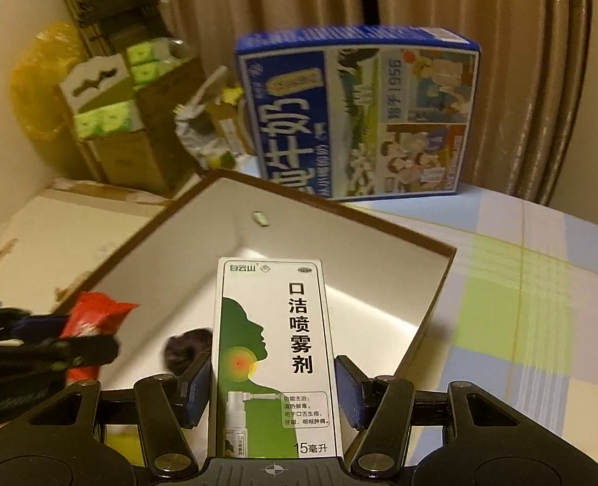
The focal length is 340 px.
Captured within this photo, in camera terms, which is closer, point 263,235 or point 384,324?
point 384,324

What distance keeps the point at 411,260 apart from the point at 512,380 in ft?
0.527

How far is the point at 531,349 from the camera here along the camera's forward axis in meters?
0.285

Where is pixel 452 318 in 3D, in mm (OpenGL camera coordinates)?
(158, -73, -325)

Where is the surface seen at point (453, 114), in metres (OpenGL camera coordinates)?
(0.188, 0.159, -0.373)

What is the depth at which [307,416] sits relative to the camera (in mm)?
113

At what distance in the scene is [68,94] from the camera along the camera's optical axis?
96.3 centimetres

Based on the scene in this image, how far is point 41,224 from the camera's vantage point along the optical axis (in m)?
1.036

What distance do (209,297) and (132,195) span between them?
0.852 meters

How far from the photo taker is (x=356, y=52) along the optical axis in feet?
1.057

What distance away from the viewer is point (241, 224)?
38.9cm

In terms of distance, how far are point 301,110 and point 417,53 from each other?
0.146 metres

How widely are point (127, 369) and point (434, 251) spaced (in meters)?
0.310

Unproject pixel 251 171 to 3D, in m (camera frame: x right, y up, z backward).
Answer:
(-0.075, 0.116, -0.546)

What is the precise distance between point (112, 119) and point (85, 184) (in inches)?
17.64

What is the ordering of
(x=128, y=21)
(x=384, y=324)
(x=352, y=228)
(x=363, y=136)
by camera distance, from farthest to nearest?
(x=128, y=21), (x=363, y=136), (x=384, y=324), (x=352, y=228)

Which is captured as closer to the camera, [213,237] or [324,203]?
[324,203]

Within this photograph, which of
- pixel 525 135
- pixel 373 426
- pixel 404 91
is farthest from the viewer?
pixel 525 135

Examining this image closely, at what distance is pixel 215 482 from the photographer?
0.155ft

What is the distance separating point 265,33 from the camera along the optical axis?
36.1cm

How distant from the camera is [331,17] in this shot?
44.17 inches

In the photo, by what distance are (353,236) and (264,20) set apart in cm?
138.3

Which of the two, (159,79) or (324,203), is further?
(159,79)
